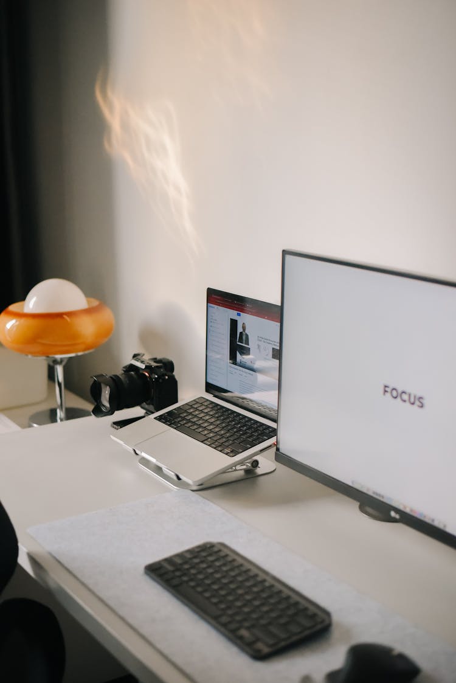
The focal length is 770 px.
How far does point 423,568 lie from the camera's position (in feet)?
3.66

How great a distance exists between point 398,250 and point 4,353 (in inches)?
46.5

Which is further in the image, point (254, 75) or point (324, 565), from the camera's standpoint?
point (254, 75)

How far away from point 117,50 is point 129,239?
471mm

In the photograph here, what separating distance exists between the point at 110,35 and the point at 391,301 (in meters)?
1.24

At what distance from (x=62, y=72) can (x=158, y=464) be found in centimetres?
133

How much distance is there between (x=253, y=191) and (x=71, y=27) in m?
0.88

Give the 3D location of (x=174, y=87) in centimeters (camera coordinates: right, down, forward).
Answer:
(-12, -58, 177)

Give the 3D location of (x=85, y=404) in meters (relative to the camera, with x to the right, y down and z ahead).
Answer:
(-0.40, 0.18, 2.18)

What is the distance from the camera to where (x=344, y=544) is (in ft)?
3.83

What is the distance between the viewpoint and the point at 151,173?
74.9 inches

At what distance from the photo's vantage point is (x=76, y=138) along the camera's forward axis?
218 cm

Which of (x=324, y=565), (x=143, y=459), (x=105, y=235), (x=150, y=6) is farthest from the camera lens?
(x=105, y=235)

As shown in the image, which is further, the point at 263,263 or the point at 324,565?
the point at 263,263

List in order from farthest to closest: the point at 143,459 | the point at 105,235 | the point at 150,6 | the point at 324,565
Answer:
the point at 105,235 > the point at 150,6 > the point at 143,459 > the point at 324,565

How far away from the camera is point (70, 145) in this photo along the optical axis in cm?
221

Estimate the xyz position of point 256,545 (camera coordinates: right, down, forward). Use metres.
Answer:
(0.04, 0.30, 1.15)

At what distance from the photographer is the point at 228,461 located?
1.33 meters

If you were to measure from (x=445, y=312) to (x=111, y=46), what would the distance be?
1.32 m

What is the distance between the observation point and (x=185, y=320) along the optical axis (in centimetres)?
188

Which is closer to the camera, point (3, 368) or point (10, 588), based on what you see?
point (10, 588)

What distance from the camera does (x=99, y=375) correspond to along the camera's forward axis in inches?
64.9

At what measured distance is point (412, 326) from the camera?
106cm
